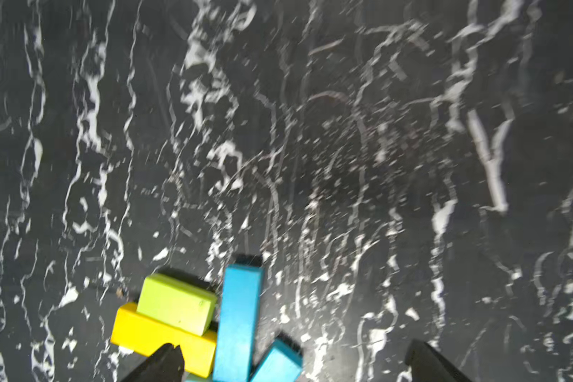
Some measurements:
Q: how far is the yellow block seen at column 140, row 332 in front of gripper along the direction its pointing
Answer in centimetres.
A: Close to 7.5 cm.
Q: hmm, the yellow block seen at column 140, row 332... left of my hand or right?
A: My answer: left.
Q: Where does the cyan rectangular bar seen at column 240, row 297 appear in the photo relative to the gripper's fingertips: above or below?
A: In the photo, the cyan rectangular bar seen at column 240, row 297 is above the gripper's fingertips.
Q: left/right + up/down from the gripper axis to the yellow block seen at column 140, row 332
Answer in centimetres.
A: To line the gripper up with the yellow block seen at column 140, row 332 in its own frame, it should move 13.2 cm to the left and 8.2 cm down.
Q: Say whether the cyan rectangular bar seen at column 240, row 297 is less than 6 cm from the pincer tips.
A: No
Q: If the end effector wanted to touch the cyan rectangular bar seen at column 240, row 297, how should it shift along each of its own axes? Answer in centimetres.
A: The hand-frame displacement from the fingertips to the cyan rectangular bar seen at column 240, row 297 is 4.8 cm to the left, 5.5 cm down and 8.6 cm forward.
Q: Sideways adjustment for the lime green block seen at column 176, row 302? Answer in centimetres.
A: Roughly 10.2 cm to the left for the lime green block seen at column 176, row 302.
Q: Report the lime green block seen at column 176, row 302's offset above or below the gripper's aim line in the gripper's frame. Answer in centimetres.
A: The up/down offset of the lime green block seen at column 176, row 302 from the tool axis, in the gripper frame, is 6.1 cm down.
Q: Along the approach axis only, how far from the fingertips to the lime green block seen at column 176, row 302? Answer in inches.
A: The lime green block seen at column 176, row 302: 3.4 in.
